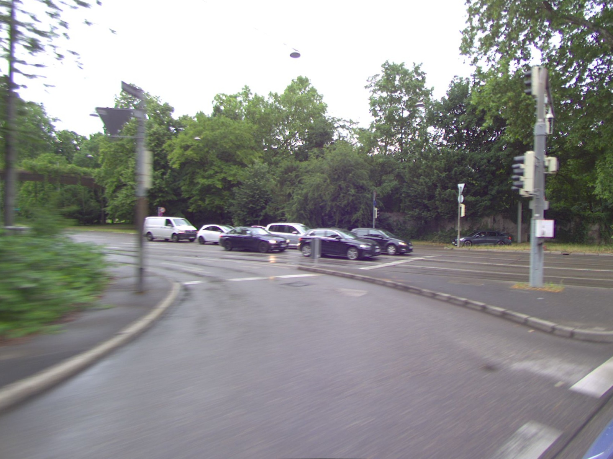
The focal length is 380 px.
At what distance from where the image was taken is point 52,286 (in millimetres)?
5948

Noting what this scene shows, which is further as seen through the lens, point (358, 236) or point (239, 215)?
point (239, 215)

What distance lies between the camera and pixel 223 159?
50.9 metres

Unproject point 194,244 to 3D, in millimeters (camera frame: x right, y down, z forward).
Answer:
(-7968, 1031, 27572)

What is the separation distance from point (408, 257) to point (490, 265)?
4157 mm

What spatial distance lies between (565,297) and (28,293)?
370 inches

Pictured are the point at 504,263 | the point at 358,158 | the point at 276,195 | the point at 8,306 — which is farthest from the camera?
the point at 276,195

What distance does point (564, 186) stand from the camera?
36.3 m

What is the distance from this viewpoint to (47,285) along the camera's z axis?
19.7 ft

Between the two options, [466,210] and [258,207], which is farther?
[258,207]

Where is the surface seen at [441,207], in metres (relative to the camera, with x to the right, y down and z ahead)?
(11.87, -1.88, 32.89)

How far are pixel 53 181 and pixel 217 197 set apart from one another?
105 ft

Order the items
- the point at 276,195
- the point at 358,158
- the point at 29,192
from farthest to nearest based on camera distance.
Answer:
the point at 29,192, the point at 276,195, the point at 358,158

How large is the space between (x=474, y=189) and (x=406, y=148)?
30.2 feet

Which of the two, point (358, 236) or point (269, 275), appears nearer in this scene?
point (269, 275)

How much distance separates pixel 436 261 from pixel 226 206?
108 ft

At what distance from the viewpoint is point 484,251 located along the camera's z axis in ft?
76.5

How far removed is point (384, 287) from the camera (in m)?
9.81

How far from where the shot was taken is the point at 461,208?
32.4 m

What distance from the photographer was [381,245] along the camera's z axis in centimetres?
2090

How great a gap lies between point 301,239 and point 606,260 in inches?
589

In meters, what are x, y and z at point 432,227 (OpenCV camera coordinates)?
(12.84, -0.21, 38.09)

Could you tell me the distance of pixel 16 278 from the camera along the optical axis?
18.4 feet
